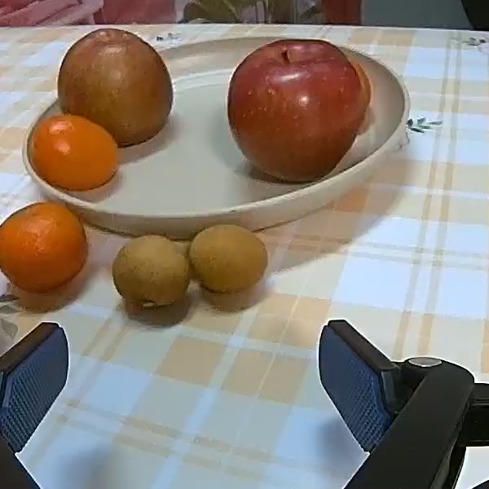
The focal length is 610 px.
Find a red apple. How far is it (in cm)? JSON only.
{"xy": [296, 103], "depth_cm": 24.1}
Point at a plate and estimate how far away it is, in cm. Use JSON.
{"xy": [187, 181], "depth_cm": 29.4}
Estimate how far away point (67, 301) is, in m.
0.24
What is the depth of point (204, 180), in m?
0.29
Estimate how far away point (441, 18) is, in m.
1.50
